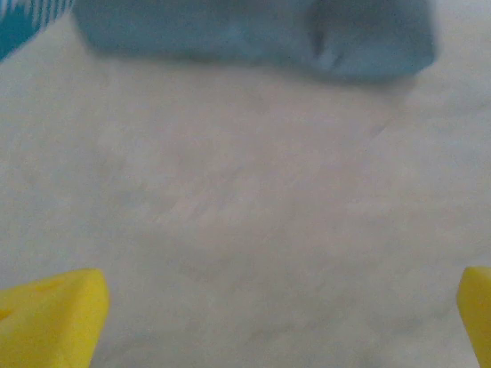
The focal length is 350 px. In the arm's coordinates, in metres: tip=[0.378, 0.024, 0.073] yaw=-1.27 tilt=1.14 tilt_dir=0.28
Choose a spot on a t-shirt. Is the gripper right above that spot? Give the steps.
T-shirt: at (258, 16)
Where the gripper would land: (276, 336)
Gap right in the image ≈ -0.012 m
Gap up in the image ≈ 0.171 m
Image right, in the arm's axes = (cos(yaw), sin(yaw)) = (cos(-1.27), sin(-1.27)) = (0.296, -0.955)
Image up, in the arm's axes = (-sin(yaw), cos(yaw)) = (0.955, 0.296)
Move = gap right × image right + gap up × image up = -0.012 × (0.296, -0.955) + 0.171 × (0.955, 0.296) = (0.160, 0.062) m
New position = tip + move = (0.378, 0.024) + (0.160, 0.062) = (0.538, 0.086) m
Distance to move = √(0.160² + 0.062²) = 0.172 m
Lined up (within 0.02 m)? 0.172 ≥ 0.02, so no
